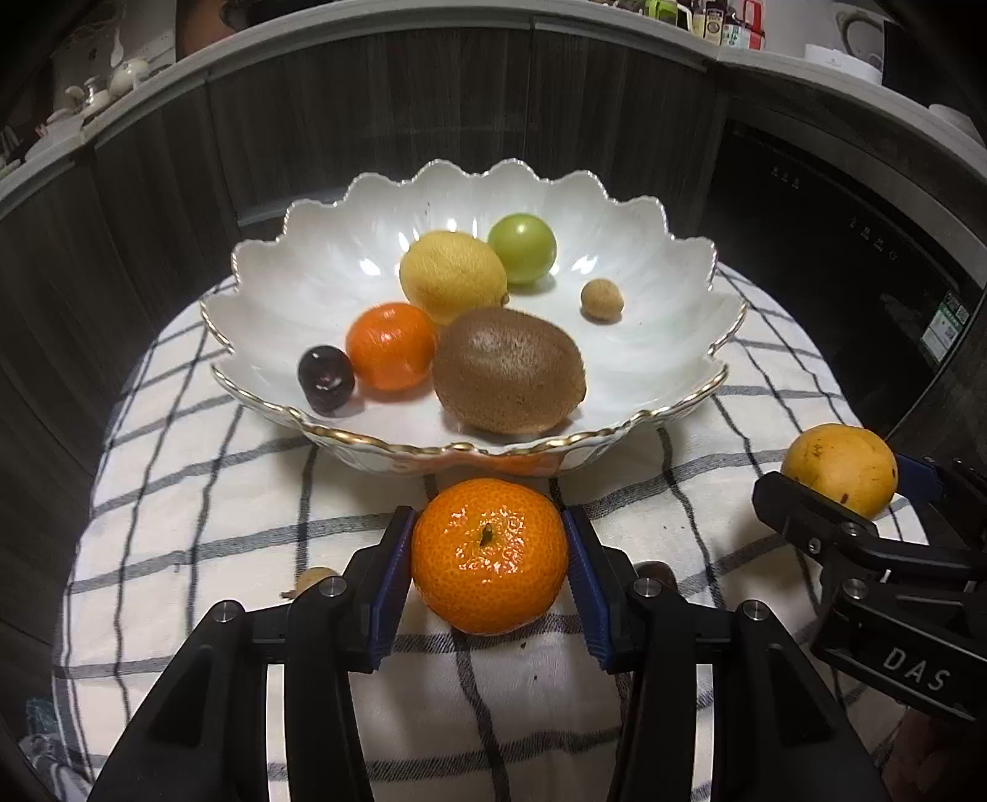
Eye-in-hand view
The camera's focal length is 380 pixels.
**If the mandarin located at (x=489, y=554) were put where the lemon located at (x=453, y=276) is and the lemon located at (x=453, y=276) where the mandarin located at (x=489, y=554) is, would the lemon located at (x=453, y=276) be moving away from the camera?**
no

**To drag a cursor across this photo from the green plum-like fruit located at (x=521, y=248) to the dark cherry located at (x=326, y=378), which way would you move the mouse, right or left?**
left

**After a horizontal flip of the image, would the dark cherry located at (x=326, y=378) sit on the left side of the kiwi located at (x=509, y=370)?**
no

**Cropping away the lower part of the picture bit by bit, which of the green plum-like fruit located at (x=521, y=248) or the kiwi located at (x=509, y=370) is the last to remain?**
the green plum-like fruit

**Which way must the camera pan, left or right, for the scalloped white bowl located at (x=647, y=346) to arrive at the middle of the frame?**
right

